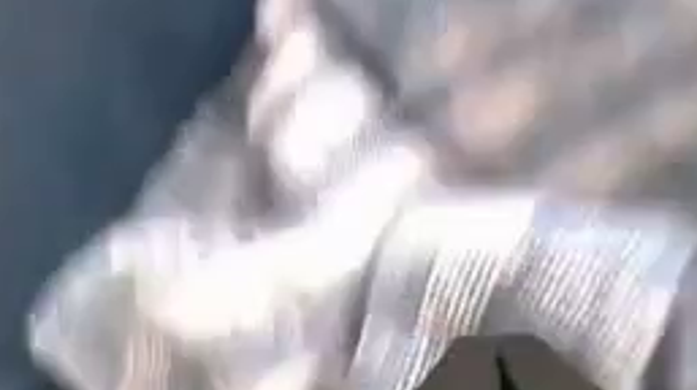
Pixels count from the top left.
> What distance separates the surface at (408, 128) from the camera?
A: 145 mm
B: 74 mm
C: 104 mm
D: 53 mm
A
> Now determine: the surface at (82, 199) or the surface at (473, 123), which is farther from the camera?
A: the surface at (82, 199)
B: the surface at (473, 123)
A
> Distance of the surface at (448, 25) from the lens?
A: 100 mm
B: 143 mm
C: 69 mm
B
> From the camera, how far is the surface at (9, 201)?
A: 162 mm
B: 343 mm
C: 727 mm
A
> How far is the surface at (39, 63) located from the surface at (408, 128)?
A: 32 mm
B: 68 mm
B
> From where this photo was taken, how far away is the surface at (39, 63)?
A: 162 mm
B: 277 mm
A
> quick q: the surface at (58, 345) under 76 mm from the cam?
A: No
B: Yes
A
